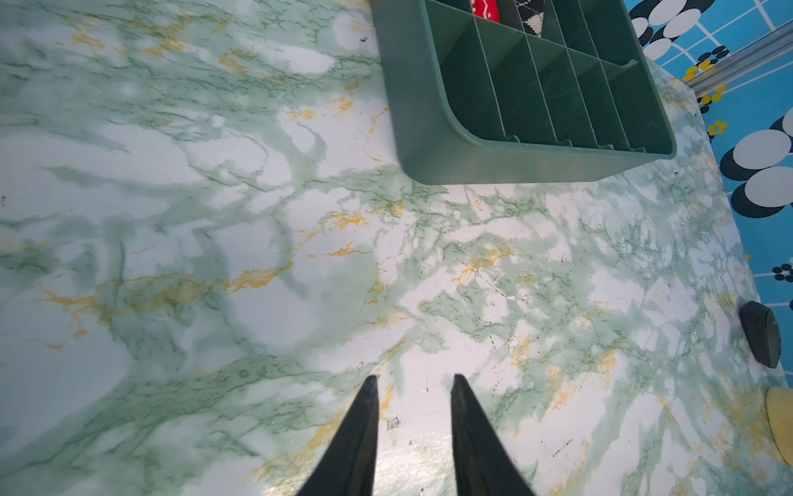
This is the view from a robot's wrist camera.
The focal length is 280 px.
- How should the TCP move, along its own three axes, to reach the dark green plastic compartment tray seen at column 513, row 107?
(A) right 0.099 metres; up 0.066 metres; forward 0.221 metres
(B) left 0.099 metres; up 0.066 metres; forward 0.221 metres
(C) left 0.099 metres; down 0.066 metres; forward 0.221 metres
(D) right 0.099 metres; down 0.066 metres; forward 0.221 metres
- (A) right 0.099 metres; up 0.066 metres; forward 0.221 metres
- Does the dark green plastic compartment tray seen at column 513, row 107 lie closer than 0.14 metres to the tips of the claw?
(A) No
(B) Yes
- (A) No
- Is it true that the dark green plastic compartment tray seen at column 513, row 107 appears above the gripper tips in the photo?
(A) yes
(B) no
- (A) yes
